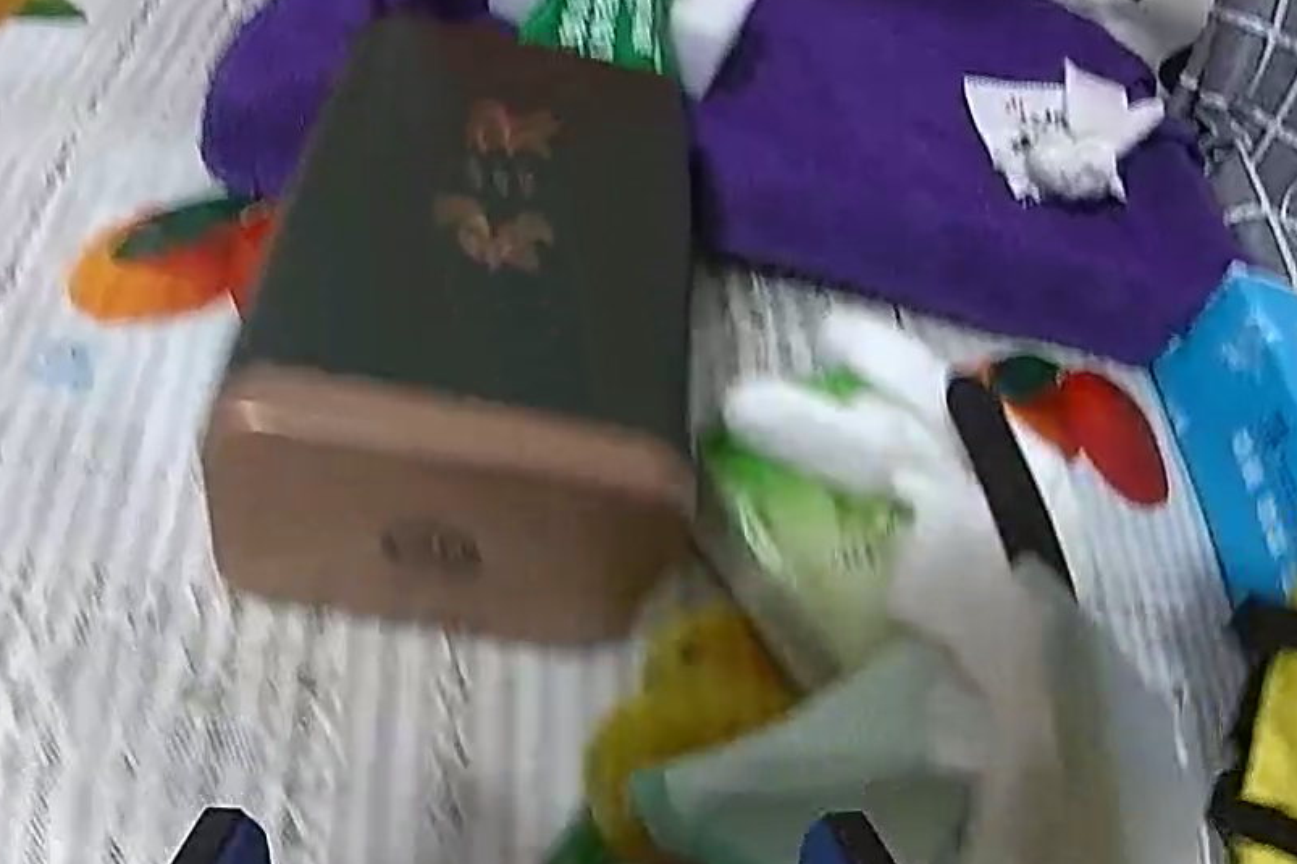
Find the depth of the green box. No need to be exact.
Answer: 6 inches
What's the minimum gripper opening that fits around the green box? No need to be exact.
Answer: 3 inches
